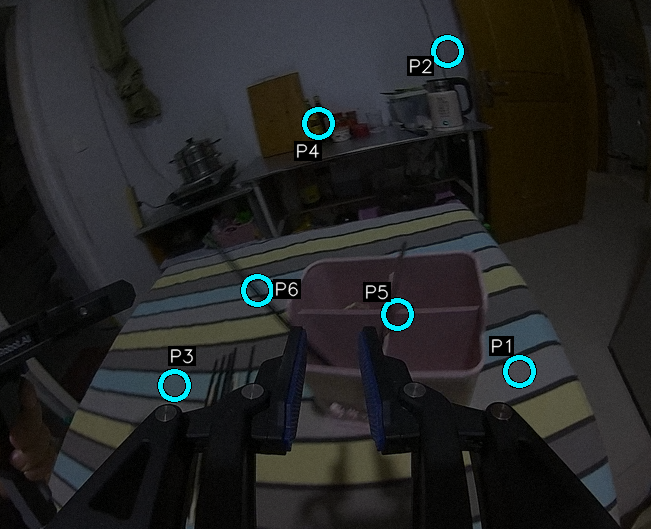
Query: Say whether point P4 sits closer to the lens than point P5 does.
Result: Nope.
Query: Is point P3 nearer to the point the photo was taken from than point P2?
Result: Yep.
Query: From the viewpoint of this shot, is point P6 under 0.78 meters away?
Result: Yep.
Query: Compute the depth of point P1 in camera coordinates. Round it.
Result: 0.23 meters.
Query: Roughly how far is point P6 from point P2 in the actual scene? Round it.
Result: 1.65 meters.
